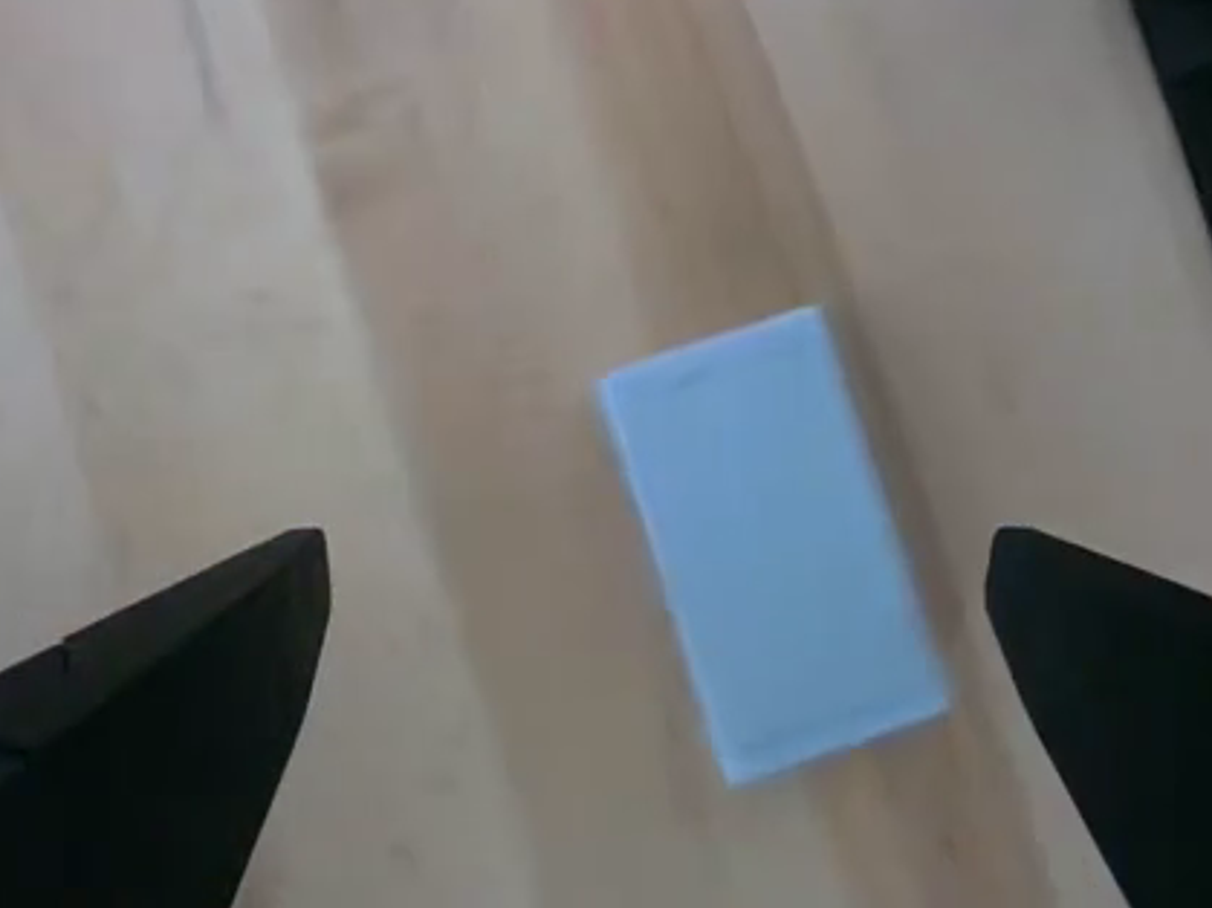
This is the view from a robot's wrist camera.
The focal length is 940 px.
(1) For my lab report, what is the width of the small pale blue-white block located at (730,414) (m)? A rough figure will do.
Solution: 0.03 metres
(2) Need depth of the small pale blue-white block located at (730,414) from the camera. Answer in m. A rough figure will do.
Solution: 0.13 metres
